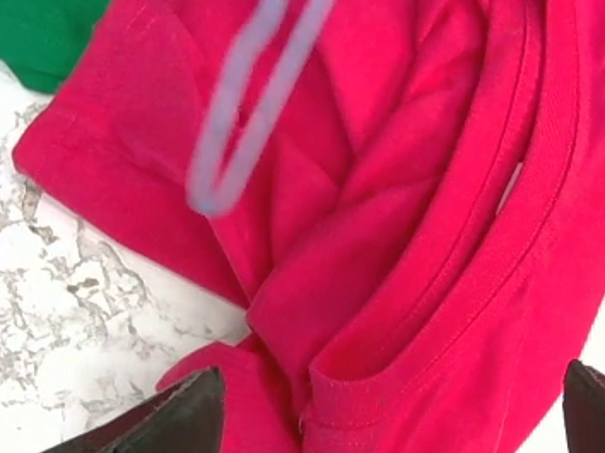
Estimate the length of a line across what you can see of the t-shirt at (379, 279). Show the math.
Physical span: about 25.7 cm
Edge pixels: (19, 167), (582, 343)
Span in pixels = sqrt((582 - 19)^2 + (343 - 167)^2) = 590 px
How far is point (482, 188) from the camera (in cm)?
27.4
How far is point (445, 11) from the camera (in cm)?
29.0
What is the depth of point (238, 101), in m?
0.30
